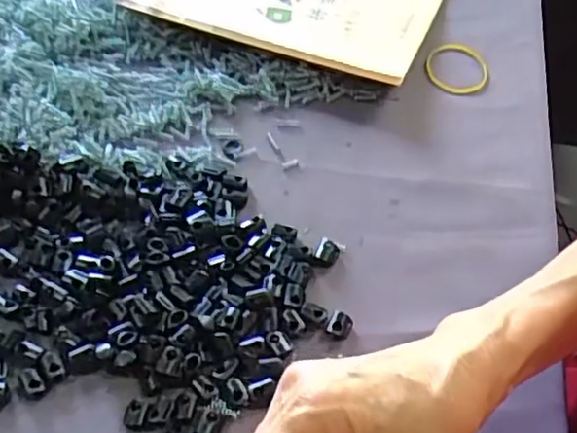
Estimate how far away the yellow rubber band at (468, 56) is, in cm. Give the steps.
Edge pixels: (423, 69), (489, 69)
Physical size: about 4.8 cm
Apparent size = 489 - 423 = 66 px
Focal length: about 660 px
Distance from the camera = focal length * physical size / apparent size = 660 * 4.8 / 66 = 48.0 cm
